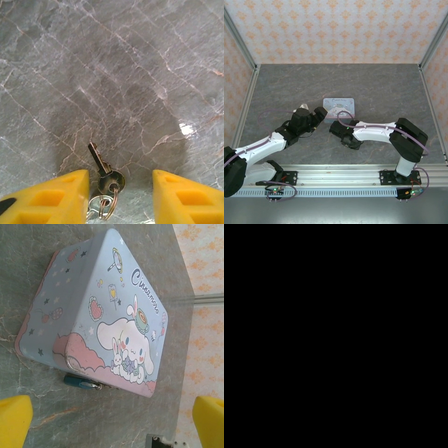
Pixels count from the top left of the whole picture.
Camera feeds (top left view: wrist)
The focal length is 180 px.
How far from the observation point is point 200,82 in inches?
3.12

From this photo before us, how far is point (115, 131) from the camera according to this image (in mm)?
87

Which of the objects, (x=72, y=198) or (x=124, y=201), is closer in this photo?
(x=72, y=198)

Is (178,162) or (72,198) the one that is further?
(178,162)

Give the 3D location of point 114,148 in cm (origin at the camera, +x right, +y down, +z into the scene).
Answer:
(0.1, 1.8, 8.9)

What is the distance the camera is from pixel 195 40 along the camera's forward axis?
0.246 ft

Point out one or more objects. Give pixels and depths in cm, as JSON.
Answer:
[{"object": "key", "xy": [101, 163], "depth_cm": 9.0}]

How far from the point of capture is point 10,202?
64mm

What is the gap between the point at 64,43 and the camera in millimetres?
78

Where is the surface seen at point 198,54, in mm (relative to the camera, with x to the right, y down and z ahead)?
(37, -25, 76)

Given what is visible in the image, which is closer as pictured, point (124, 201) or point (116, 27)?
point (116, 27)

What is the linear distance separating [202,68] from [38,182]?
9.7 centimetres

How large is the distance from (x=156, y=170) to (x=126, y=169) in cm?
1.5

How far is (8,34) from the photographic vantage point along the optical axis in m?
0.079

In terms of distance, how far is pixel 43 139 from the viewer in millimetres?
90

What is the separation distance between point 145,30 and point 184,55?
0.020 meters

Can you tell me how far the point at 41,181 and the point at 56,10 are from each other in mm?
82

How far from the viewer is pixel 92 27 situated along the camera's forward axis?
7.6cm
